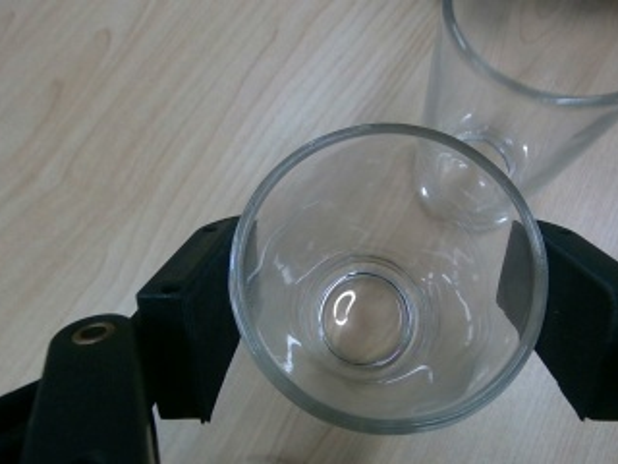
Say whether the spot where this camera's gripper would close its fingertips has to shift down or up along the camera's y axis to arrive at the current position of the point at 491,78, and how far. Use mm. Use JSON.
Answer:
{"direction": "up", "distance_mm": 47}

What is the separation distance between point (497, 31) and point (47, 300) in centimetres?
27.8

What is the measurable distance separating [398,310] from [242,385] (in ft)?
0.255

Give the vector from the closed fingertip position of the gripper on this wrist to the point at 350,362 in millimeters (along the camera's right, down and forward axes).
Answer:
(0, 49, 69)

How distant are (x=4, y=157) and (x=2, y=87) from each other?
4.8 cm

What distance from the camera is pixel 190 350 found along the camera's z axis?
0.075m

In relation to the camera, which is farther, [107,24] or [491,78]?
[107,24]

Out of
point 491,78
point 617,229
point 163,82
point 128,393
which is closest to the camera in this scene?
point 128,393

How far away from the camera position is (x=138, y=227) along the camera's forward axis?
8.70 inches

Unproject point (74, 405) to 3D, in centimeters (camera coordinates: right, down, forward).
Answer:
(-3.1, 2.3, 5.8)

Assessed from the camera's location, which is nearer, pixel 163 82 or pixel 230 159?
pixel 230 159

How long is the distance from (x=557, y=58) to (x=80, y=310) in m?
0.278

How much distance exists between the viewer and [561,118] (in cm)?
10.3

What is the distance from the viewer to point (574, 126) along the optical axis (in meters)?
0.106

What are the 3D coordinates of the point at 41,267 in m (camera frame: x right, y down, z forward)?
(-0.134, 0.018, 0.221)

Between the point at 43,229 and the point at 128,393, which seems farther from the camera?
the point at 43,229

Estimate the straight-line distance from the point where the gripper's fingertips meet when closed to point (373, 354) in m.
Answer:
0.084

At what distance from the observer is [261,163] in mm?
223

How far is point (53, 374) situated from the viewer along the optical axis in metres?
0.063

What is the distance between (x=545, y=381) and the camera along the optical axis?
0.173m

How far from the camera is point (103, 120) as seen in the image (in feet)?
0.801

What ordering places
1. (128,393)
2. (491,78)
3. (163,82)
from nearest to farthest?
(128,393) < (491,78) < (163,82)

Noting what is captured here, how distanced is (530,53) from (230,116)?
16.8 cm

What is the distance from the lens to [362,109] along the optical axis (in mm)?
226

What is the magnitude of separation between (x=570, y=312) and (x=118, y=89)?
0.254m

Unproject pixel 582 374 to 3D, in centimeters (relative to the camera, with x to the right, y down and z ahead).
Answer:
(5.1, 2.7, 7.4)

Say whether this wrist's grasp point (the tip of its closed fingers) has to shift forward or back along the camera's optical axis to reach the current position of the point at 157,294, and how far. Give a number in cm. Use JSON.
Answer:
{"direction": "back", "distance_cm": 4.0}
